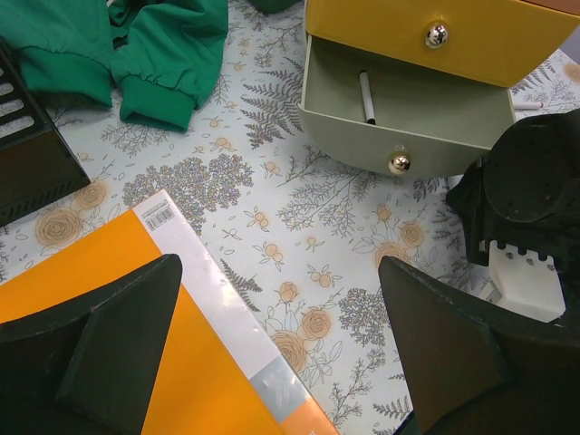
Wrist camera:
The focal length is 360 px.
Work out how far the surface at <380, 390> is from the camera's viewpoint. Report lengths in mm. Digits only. 322
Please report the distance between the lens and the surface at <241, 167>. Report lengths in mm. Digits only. 380
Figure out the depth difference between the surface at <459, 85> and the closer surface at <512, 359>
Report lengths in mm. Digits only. 323
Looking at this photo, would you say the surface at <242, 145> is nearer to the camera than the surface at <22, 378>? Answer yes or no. no
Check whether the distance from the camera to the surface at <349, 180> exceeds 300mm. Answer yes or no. yes
